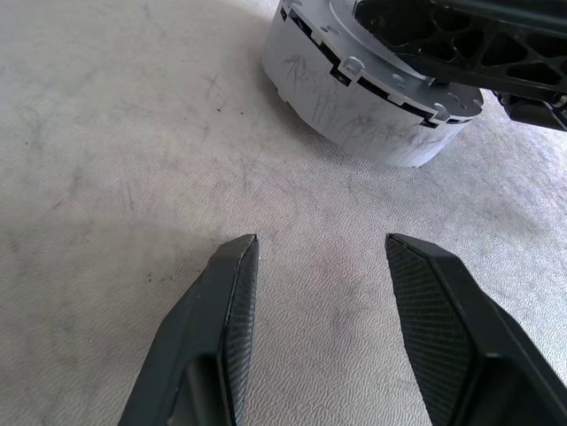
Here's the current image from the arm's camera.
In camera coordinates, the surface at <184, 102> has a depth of 0.12m.
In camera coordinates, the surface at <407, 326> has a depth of 0.10m.
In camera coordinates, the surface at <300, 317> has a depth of 0.10m.
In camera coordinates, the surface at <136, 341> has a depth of 0.08m.
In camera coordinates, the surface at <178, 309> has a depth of 0.07m.
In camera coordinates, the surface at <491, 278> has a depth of 0.14m.
